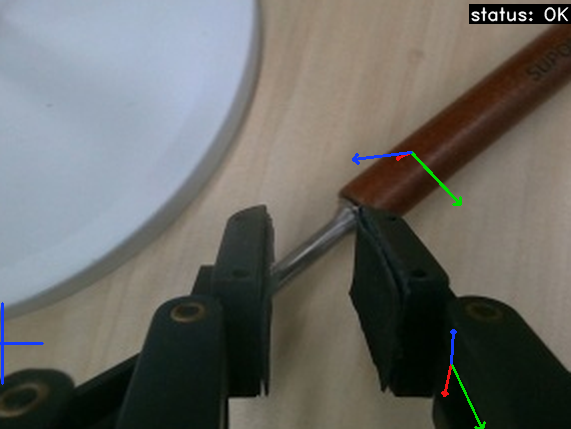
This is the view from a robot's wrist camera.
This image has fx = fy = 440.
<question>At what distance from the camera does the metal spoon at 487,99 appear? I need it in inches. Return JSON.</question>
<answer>{"estimate_in": 5}</answer>
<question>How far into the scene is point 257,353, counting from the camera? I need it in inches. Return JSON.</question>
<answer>{"estimate_in": 3}</answer>
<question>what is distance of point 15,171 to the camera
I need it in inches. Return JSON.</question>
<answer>{"estimate_in": 5}</answer>
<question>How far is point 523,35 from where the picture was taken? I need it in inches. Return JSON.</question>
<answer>{"estimate_in": 6}</answer>
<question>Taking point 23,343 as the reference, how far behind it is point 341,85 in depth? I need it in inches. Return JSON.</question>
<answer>{"estimate_in": 1}</answer>
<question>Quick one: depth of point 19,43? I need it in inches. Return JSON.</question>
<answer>{"estimate_in": 6}</answer>
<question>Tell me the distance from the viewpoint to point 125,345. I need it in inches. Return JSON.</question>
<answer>{"estimate_in": 5}</answer>
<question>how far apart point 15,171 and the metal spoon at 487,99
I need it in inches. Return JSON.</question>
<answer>{"estimate_in": 6}</answer>
